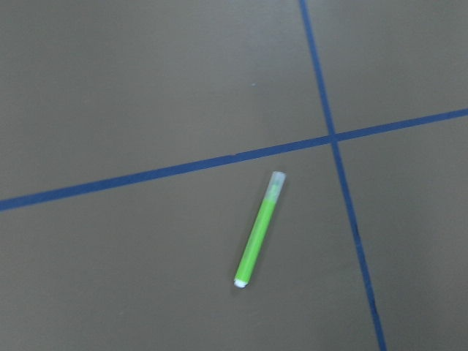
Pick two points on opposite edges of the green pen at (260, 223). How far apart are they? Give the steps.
Real size ~ 13.8 cm
Edge pixels: (239, 286), (279, 172)
Size in pixels = sqrt((279 - 239)**2 + (286 - 172)**2) = 121 px
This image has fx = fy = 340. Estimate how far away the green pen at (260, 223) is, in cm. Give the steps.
Distance = focal length * real size / size in pixels = 340 * 13.8 / 121 = 38.8 cm
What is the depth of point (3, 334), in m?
0.317
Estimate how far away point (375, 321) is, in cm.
42.3
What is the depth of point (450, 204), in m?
0.474
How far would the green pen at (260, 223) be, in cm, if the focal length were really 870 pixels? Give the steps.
Distance = focal length * real size / size in pixels = 870 * 13.8 / 121 = 99.2 cm
